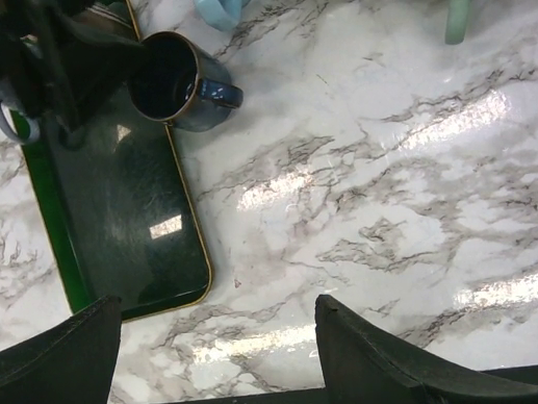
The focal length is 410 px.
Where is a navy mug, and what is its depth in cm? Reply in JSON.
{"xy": [181, 89], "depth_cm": 36.1}
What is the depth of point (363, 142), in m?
0.33
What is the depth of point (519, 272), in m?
0.29
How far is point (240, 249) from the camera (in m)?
0.38
